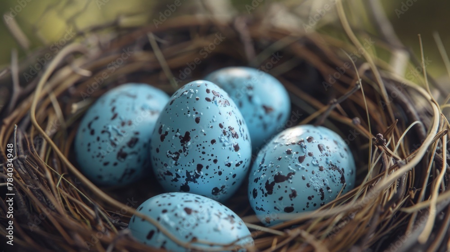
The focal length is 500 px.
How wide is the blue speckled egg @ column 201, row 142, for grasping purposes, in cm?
2.2 centimeters
